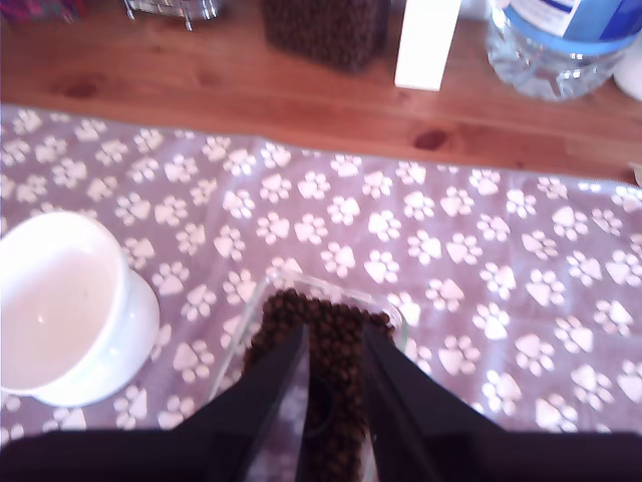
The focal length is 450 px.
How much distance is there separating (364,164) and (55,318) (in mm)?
312

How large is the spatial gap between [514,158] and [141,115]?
1.348 feet

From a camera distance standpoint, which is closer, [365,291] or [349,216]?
[365,291]

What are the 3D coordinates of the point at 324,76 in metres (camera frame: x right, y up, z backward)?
(-0.004, 0.200, -0.546)

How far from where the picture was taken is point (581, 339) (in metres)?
0.383

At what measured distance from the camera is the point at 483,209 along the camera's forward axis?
449mm

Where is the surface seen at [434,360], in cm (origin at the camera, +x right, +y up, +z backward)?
(8.8, -9.7, -37.4)

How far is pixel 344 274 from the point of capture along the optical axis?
0.414 m

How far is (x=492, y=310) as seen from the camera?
0.396 metres

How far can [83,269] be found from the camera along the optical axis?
35.9 centimetres

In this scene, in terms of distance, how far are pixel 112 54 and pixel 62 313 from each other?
0.357 meters

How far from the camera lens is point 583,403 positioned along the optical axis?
35.8 centimetres

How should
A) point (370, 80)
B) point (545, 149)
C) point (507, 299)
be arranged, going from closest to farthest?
point (507, 299), point (545, 149), point (370, 80)

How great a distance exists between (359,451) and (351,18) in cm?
41.8

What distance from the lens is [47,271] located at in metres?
0.364

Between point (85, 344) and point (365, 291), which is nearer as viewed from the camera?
point (85, 344)

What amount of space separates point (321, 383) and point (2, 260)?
0.261 m

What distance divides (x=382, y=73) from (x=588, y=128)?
0.788 ft

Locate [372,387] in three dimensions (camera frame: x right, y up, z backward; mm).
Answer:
(11, -34, -108)

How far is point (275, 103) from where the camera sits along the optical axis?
0.524 m

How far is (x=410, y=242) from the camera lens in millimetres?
431

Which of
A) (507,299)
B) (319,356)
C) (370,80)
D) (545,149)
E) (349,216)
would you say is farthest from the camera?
(370,80)

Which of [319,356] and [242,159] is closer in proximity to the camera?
[319,356]
